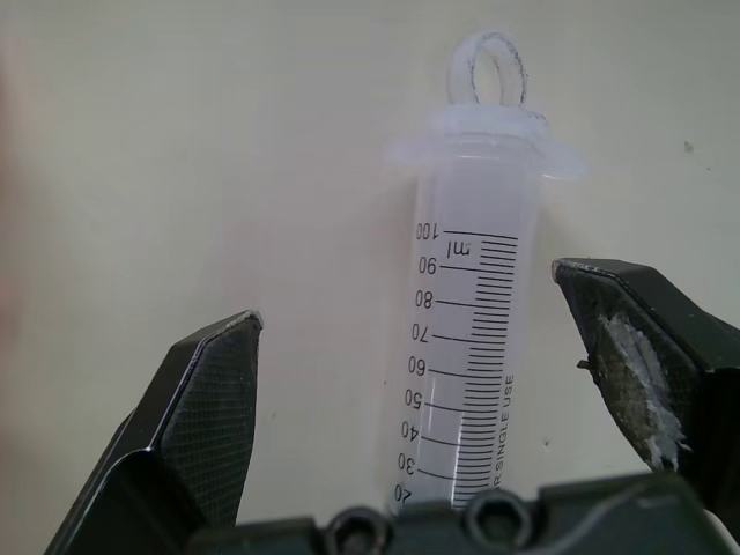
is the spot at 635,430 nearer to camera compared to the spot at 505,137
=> yes
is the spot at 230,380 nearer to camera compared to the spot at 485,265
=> yes
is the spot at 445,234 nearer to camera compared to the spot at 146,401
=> no
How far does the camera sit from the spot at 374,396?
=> ~15.2 cm
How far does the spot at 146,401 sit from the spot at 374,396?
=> ~9.4 cm
